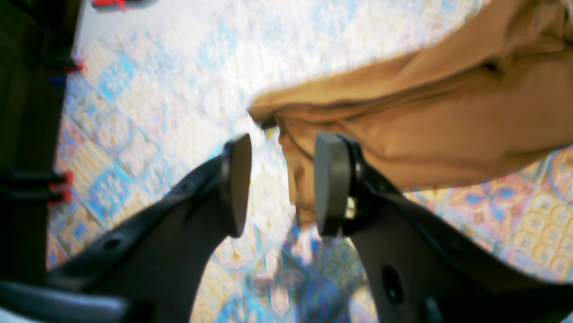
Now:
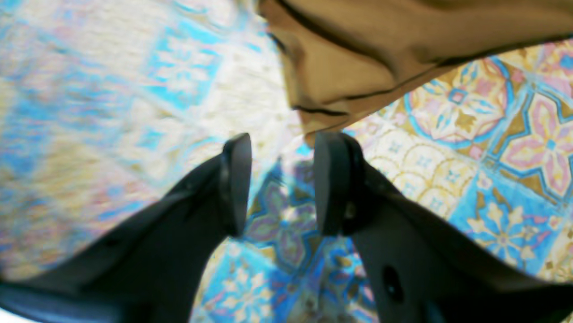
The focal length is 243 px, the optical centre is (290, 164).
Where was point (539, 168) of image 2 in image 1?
hidden
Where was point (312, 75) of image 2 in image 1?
[307, 186]
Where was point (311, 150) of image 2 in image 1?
[301, 232]
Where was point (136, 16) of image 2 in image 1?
[207, 133]
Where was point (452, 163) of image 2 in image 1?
hidden
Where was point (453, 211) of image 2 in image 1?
hidden
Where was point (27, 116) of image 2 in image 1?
[120, 181]
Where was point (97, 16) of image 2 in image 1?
[183, 129]
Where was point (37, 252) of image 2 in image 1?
hidden
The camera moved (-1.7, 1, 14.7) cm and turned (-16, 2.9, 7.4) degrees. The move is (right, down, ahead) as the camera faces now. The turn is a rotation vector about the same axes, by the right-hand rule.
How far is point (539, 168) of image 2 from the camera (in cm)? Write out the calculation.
In image 1: hidden, so can't triangulate
Depth: about 20.8 cm
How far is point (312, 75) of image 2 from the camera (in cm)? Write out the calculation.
In image 1: (307, 186)
Lens distortion: small
Corrected for the turn = (307, 186) rotated by (16, -2.9, -7.4) degrees = (293, 116)
Shift in y = 116 - 75 = 41 px
Pixels from centre = 116 - 164 = -48 px
Depth = (focal length * move down - pixels from centre * move ahead) / shift = (243 * 1 - (-48) * 14.7) / 41 = (243 - (-705.6)) / 41 = 948.6 / 41 = 23.1 cm
